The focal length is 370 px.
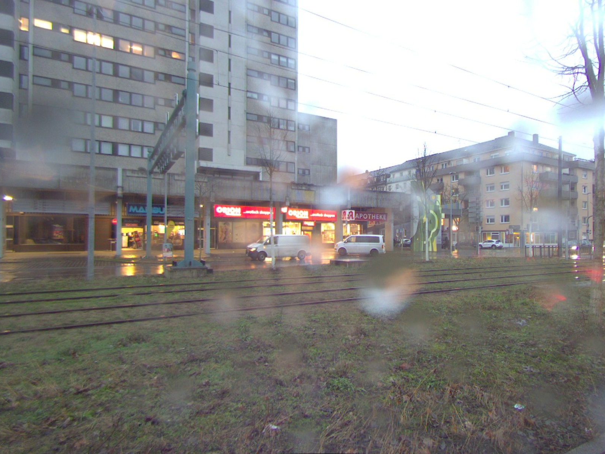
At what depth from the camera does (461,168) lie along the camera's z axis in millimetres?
70378

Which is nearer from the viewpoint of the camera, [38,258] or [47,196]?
[38,258]

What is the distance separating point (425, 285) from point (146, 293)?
7.01 metres

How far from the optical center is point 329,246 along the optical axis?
1663 inches

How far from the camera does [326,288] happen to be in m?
9.31

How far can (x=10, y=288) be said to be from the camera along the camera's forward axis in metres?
9.64

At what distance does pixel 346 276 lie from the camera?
11.8 metres

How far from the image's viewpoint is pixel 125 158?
42086mm

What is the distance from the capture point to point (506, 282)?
34.9 feet

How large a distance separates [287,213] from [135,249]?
46.8ft

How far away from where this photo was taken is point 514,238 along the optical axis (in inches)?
2454

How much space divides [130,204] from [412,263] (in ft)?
80.4

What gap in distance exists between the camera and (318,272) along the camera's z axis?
1324cm

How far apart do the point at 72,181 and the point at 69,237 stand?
39.3ft

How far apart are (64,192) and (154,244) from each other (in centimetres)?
869

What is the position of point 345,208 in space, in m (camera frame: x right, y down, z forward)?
(4.55, -1.90, 39.22)

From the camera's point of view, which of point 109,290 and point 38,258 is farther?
point 38,258

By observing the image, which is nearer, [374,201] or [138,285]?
[138,285]

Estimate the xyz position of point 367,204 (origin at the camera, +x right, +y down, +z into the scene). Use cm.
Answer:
(852, -279, 4812)

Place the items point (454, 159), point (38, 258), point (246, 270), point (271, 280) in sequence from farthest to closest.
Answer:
point (454, 159), point (38, 258), point (246, 270), point (271, 280)

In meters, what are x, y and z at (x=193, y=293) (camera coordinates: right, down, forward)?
(-2.49, 1.47, 8.72)

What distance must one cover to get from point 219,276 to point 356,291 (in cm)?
545

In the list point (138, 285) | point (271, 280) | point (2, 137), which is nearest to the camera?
point (138, 285)
